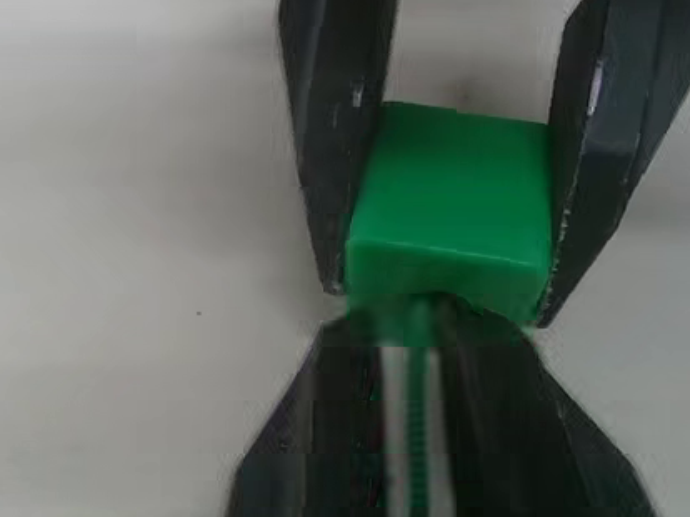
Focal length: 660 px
What is the distance between point column 179, row 272 and the green block @ column 452, row 209, measured point to point in centimeters? Roughly is fine.
It's about 5 cm.

What is the distance between point column 445, row 157 and point column 367, row 269, measured point to point in centimeters? Roughly is fine.
It's about 2 cm.

What is the distance between point column 95, row 215 and point column 175, row 441, measured point to point in centimeters? Roughly is fine.
It's about 5 cm.

